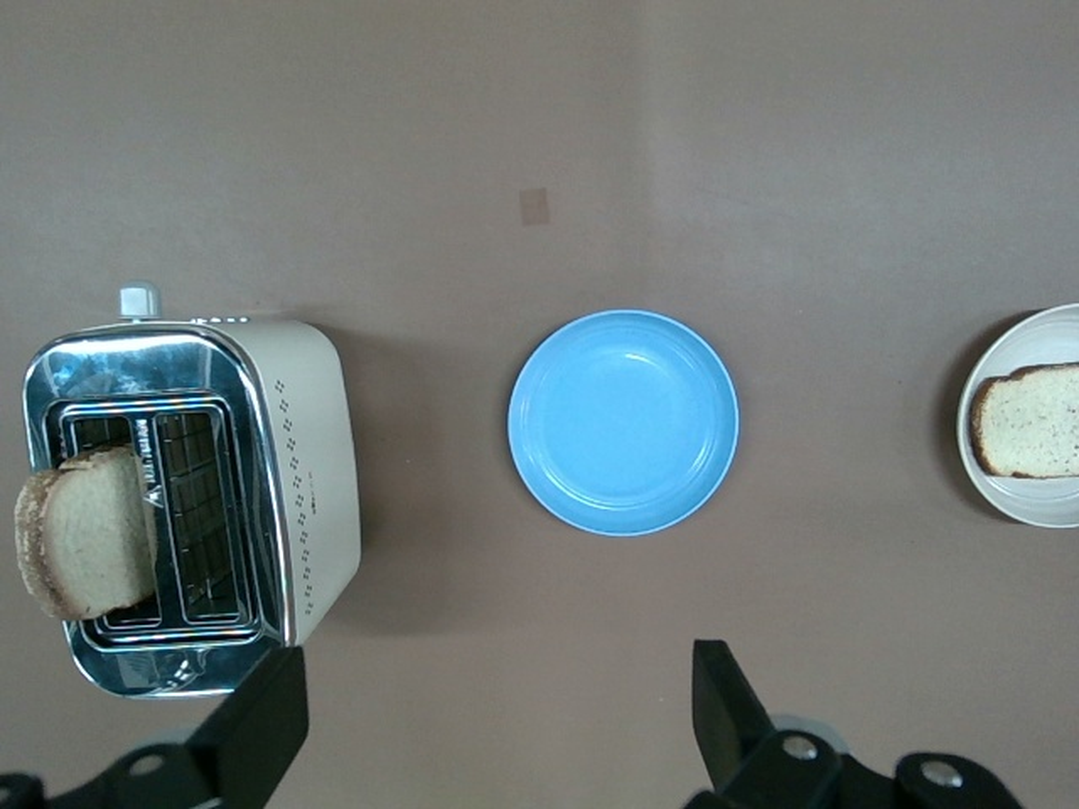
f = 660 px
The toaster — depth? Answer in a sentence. The depth is 473 millimetres.
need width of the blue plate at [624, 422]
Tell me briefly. Around 200 millimetres across.
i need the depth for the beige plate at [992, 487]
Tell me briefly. About 578 millimetres from the camera.
